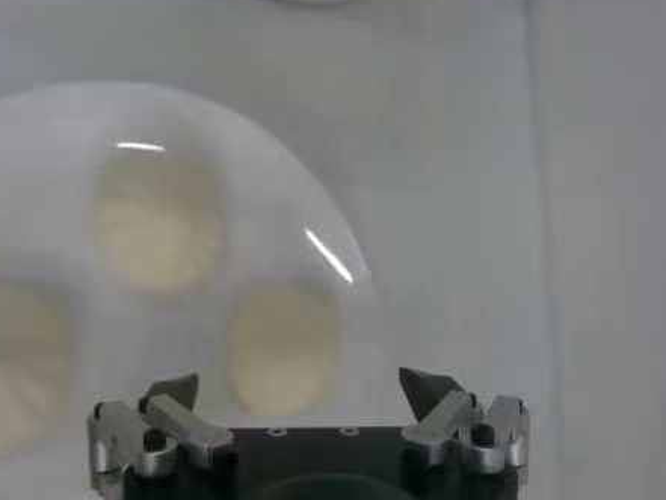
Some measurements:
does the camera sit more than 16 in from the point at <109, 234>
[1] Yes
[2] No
2

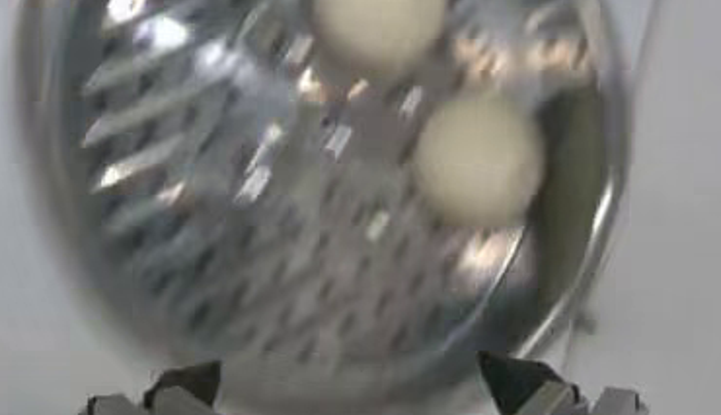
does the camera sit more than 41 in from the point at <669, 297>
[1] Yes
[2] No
2

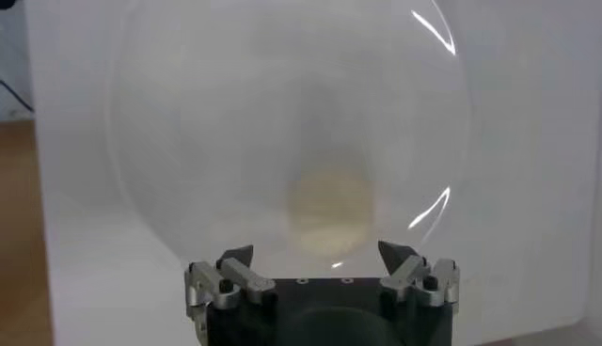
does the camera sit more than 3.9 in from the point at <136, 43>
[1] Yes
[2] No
1

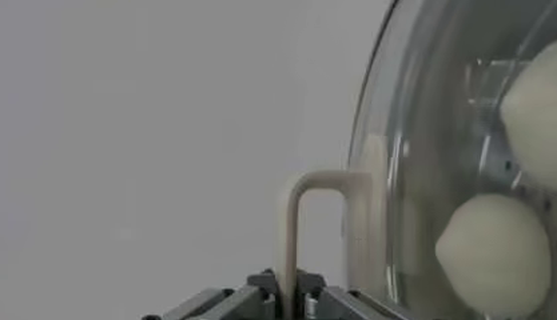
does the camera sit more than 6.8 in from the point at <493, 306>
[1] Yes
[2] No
1

